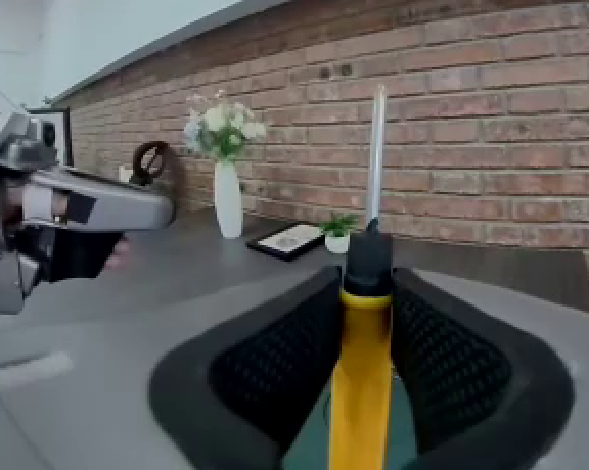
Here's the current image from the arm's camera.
Of the two, pixel (x=174, y=258) and the screwdriver at pixel (x=360, y=395), the farther is pixel (x=174, y=258).
The direct distance between pixel (x=338, y=115) and the screwdriver at pixel (x=360, y=395) works out to 73.9 cm.
Seen from the camera, pixel (x=387, y=332) lies at a depth of 11.5 cm.
The camera is separated from pixel (x=569, y=48) by 36.3 cm.
